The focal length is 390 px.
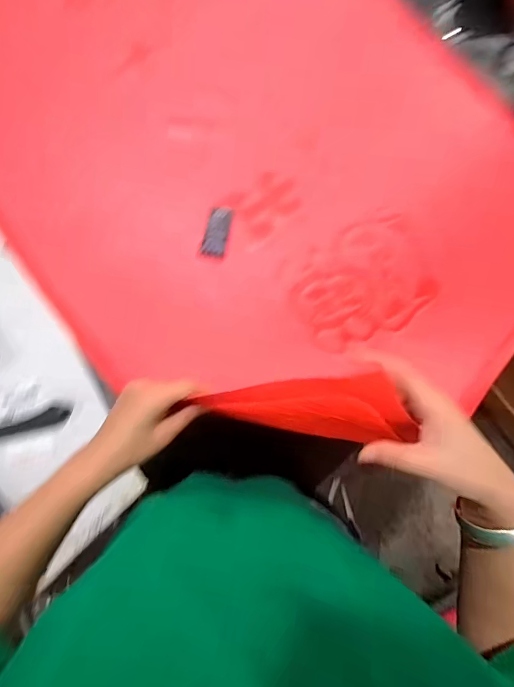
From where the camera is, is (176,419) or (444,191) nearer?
(176,419)

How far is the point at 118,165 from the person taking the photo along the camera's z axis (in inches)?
22.81

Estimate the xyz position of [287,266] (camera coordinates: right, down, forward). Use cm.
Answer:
(4.5, -11.5, 57.7)

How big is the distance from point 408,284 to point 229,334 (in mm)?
283

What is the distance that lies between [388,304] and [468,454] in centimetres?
31.5

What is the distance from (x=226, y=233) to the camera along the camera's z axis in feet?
1.91

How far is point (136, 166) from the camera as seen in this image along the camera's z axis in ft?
1.95

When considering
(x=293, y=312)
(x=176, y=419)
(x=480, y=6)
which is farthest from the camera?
(x=480, y=6)

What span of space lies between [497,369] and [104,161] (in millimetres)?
668

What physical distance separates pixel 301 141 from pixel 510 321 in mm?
438

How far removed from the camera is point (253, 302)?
0.57 metres

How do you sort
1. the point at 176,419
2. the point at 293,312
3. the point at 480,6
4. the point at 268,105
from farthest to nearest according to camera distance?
the point at 480,6 → the point at 268,105 → the point at 293,312 → the point at 176,419

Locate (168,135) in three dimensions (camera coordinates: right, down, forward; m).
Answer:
(-0.144, -0.340, 0.610)

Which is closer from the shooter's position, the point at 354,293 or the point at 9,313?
the point at 354,293

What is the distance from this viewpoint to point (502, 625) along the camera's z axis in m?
0.36

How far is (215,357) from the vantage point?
22.35 inches

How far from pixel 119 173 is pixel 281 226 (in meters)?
0.26

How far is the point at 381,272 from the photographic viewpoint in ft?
1.93

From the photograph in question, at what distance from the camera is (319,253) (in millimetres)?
582

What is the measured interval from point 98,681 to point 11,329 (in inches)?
22.43

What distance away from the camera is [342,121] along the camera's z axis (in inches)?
24.61

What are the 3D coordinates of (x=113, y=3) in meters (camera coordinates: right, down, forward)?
(-0.238, -0.567, 0.601)
